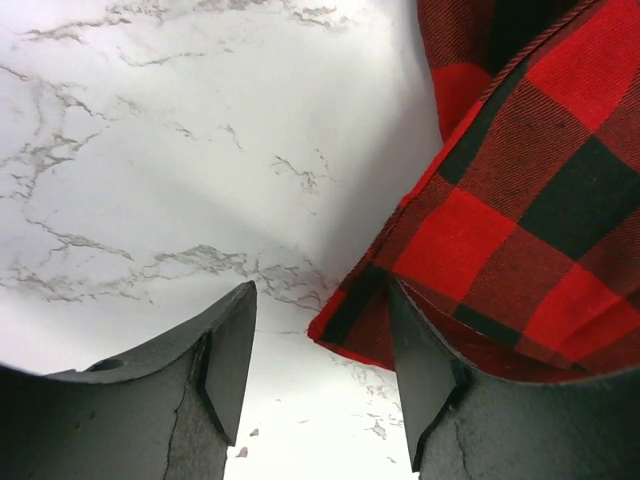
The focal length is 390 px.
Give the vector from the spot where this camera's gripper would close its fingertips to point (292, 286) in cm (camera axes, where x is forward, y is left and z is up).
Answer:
(1.3, 1.2, 0.0)

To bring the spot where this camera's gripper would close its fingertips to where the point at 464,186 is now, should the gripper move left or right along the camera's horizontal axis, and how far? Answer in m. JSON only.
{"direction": "right", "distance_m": 0.053}

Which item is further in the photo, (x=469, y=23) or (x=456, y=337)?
(x=469, y=23)

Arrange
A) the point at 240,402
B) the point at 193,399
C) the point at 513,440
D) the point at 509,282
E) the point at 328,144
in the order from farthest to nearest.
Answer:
the point at 509,282
the point at 328,144
the point at 240,402
the point at 193,399
the point at 513,440

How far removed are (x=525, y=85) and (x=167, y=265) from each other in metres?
0.144

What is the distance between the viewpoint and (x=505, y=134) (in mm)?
137

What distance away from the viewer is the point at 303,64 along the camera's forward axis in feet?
0.444

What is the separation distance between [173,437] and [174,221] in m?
0.094

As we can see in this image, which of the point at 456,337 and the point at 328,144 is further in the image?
the point at 328,144

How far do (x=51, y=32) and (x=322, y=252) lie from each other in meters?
0.117

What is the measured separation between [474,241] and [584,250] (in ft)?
0.167

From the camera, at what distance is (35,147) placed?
0.439 ft

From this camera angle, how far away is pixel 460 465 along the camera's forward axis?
0.074 m

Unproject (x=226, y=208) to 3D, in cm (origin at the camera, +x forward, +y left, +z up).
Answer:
(14.8, 3.8, 1.2)

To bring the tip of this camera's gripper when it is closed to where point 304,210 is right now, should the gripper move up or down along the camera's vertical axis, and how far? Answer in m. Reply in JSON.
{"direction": "up", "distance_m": 0.031}

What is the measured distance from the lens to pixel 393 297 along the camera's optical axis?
0.142 m

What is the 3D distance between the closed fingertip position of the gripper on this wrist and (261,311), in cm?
3.1

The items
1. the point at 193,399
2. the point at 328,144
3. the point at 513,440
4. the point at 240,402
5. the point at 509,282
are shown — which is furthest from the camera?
the point at 509,282

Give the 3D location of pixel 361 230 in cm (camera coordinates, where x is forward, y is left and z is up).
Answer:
(15.8, -1.4, 0.4)

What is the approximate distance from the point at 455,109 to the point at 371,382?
12.4 cm

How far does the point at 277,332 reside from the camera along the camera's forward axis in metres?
0.168

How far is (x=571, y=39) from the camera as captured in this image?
12.5 cm

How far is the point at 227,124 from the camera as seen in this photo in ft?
0.455

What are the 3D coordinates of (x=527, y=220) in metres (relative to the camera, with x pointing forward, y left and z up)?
(0.154, -0.080, 0.008)

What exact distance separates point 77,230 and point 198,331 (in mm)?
83

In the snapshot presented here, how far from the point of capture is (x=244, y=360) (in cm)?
12.7
